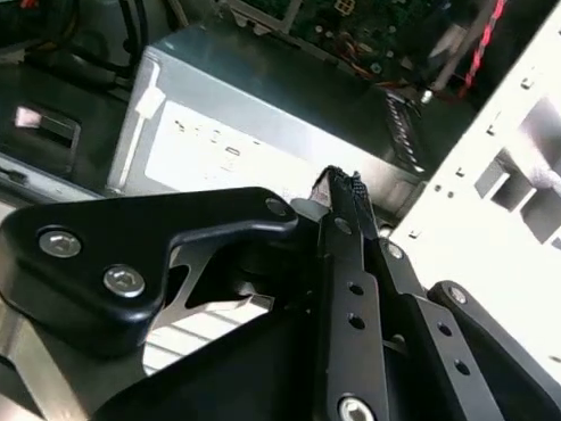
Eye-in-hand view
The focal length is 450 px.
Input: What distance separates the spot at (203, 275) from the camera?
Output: 0.107 meters
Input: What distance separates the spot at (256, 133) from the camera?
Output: 0.214 meters
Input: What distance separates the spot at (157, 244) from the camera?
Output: 0.087 meters
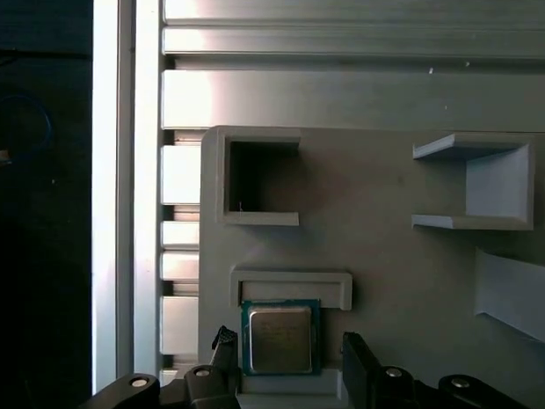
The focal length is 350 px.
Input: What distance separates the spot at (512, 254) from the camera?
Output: 0.176 meters
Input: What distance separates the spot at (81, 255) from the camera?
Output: 1.033 meters
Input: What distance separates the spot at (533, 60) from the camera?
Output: 0.182 meters
